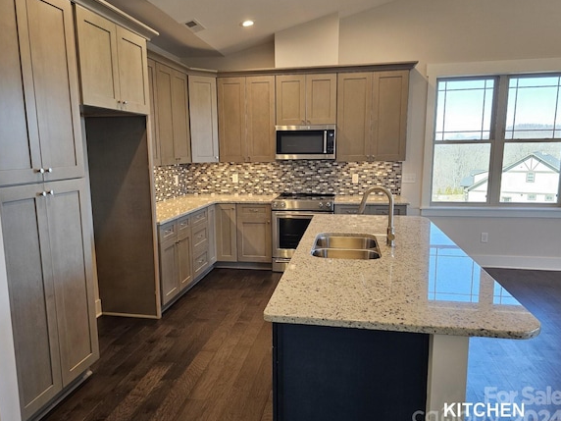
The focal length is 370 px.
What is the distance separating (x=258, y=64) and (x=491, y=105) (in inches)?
115

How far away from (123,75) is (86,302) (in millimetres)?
1587

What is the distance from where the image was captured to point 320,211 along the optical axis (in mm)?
4247

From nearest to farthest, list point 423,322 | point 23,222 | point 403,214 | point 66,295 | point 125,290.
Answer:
point 423,322, point 23,222, point 66,295, point 125,290, point 403,214

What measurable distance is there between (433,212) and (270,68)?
2734mm

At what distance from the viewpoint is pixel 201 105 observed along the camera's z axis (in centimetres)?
446

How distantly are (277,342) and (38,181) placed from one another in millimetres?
1479

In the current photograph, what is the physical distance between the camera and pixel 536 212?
457 cm

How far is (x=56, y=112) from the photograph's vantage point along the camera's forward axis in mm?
1992

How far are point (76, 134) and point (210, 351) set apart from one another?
173 centimetres

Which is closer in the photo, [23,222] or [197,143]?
[23,222]

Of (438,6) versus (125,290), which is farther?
(438,6)

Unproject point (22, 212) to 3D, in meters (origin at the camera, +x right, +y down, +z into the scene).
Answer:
(-1.27, 0.01, 1.80)

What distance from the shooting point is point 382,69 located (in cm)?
428

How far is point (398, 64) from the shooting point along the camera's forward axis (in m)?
4.21

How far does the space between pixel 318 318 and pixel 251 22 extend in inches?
142

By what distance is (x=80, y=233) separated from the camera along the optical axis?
2.24 meters

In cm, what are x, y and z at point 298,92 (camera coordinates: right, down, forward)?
(21, -141, 445)

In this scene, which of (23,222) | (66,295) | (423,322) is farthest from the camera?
(66,295)

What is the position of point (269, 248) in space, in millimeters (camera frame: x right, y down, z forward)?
(-138, 459, 4469)

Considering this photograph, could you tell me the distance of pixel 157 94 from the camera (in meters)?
3.65

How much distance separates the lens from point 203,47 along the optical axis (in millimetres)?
4401

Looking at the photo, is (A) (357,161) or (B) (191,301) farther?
(A) (357,161)
